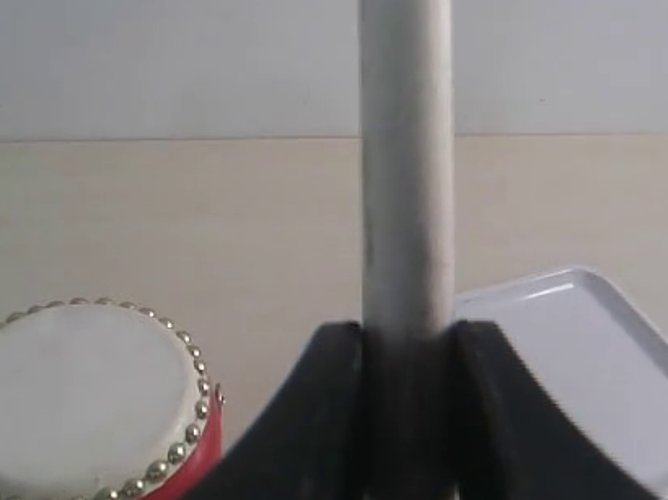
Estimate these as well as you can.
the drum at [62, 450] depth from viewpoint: 36.8 cm.
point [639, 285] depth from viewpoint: 66.1 cm.
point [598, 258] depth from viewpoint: 67.8 cm.
